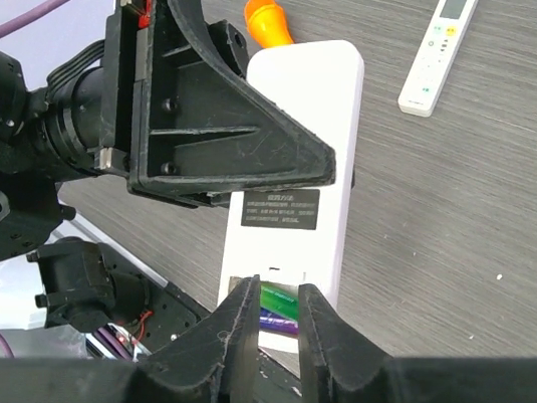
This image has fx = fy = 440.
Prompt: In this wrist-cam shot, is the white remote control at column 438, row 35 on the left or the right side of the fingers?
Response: right

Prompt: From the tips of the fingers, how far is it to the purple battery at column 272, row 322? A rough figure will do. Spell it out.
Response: thirty-seven millimetres

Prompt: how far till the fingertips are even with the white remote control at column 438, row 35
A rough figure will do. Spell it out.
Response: three hundred seventy-nine millimetres

